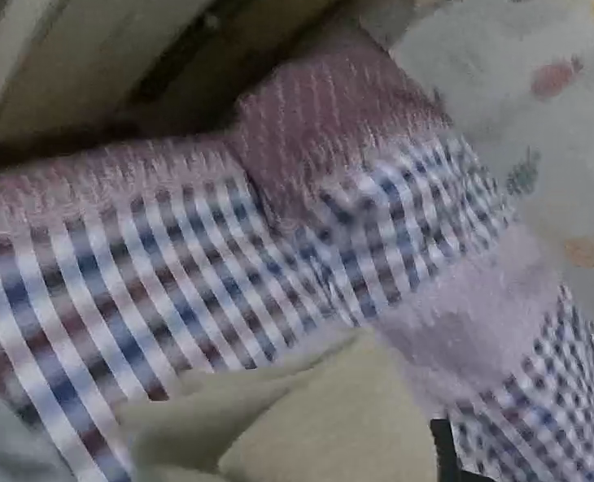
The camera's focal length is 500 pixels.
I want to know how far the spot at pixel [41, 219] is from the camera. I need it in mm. Looks like 472mm.
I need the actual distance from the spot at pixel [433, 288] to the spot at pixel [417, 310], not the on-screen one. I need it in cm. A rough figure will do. roughly 5cm
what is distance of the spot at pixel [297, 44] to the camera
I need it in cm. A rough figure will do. It's about 124cm away.
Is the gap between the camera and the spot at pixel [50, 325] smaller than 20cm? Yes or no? No
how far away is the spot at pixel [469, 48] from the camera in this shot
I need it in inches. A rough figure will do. Close to 47in.
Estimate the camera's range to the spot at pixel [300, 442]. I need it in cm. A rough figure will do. Estimated at 9cm.
